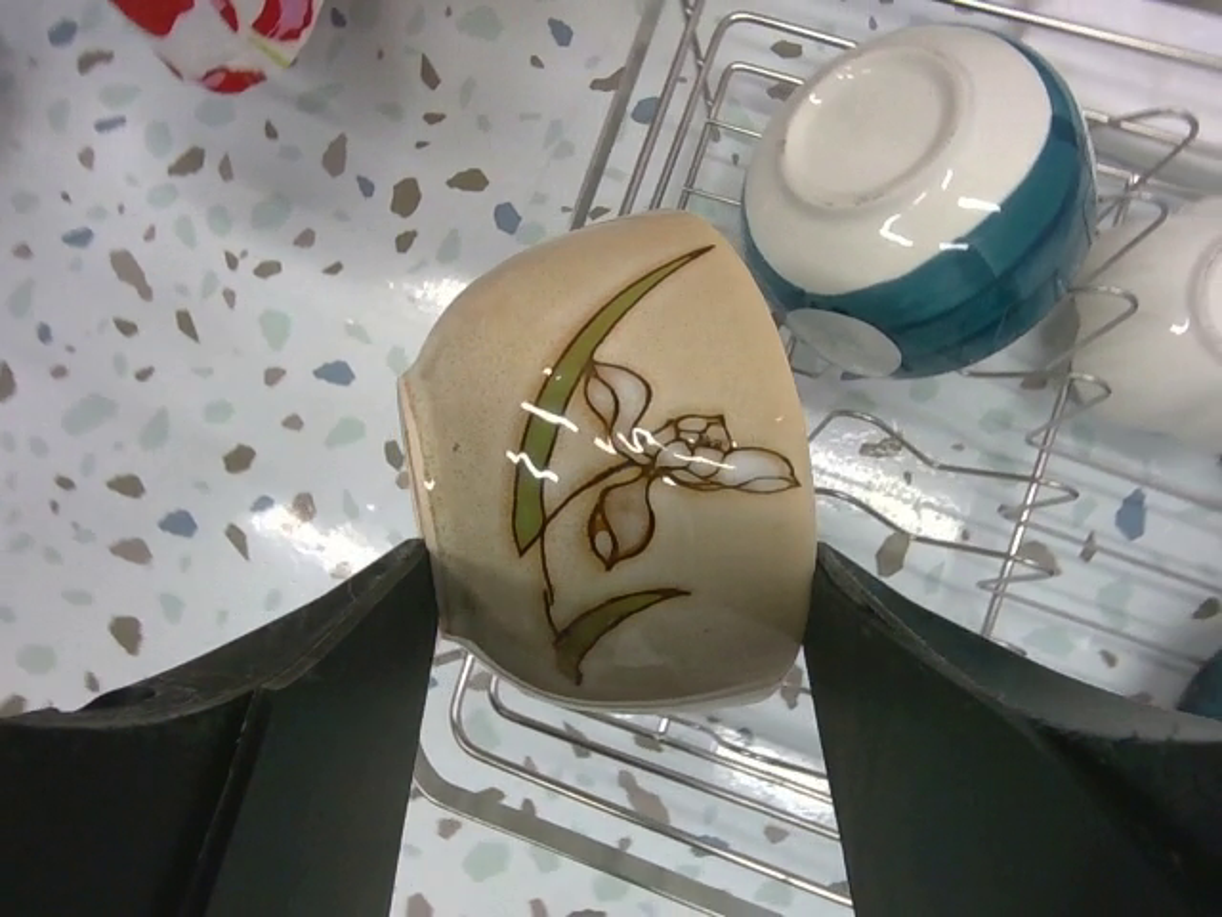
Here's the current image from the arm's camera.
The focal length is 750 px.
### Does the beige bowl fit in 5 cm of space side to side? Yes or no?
No.

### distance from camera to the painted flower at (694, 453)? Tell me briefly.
About 12.5 cm from the camera.

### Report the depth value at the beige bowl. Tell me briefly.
Roughly 12.7 cm.

